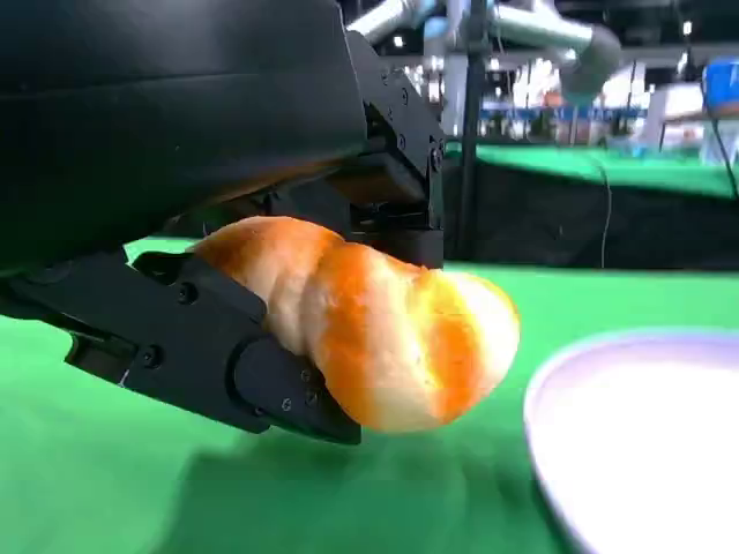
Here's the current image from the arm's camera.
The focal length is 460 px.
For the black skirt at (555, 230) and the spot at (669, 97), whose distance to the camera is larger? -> The spot at (669, 97), by depth.
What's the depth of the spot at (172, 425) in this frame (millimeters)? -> 193 mm.
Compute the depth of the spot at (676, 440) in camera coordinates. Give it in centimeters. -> The spot at (676, 440) sits about 17.5 cm away.
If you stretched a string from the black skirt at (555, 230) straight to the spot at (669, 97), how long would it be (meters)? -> I get 1.300 m.
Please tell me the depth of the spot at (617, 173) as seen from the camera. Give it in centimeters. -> It's roughly 72.5 cm from the lens.
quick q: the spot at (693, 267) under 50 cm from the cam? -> no
